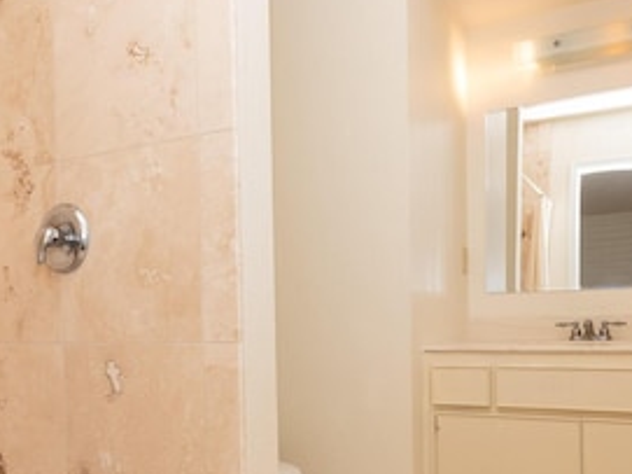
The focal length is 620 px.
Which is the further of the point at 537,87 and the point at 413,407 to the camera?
the point at 537,87

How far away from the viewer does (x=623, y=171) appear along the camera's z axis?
7.69 ft

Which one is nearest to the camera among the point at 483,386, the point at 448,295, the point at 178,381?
the point at 178,381

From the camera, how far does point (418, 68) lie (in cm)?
216

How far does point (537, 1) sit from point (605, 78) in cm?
40

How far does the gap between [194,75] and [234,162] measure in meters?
0.21

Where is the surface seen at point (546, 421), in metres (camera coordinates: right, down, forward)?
(0.73, 0.58, 1.86)

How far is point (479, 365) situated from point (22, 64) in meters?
1.56

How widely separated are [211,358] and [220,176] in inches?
15.1

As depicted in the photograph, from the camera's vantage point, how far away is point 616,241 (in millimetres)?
2310

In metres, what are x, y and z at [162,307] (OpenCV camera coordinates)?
(-0.34, 0.16, 1.36)

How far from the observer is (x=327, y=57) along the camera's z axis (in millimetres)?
2230

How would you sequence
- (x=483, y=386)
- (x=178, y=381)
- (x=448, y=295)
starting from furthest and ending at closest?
(x=448, y=295), (x=483, y=386), (x=178, y=381)

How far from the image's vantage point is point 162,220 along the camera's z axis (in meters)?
1.38

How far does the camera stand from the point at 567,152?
2.45 m

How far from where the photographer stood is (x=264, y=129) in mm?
1413

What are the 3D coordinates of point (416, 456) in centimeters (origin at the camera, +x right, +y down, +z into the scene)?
(34, 73, 196)

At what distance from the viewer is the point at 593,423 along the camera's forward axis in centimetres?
179

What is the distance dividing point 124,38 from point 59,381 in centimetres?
81

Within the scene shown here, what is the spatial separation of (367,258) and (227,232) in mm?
839

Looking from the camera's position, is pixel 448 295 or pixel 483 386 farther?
pixel 448 295

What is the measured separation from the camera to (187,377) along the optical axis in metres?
1.31

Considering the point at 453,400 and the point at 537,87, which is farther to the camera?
the point at 537,87
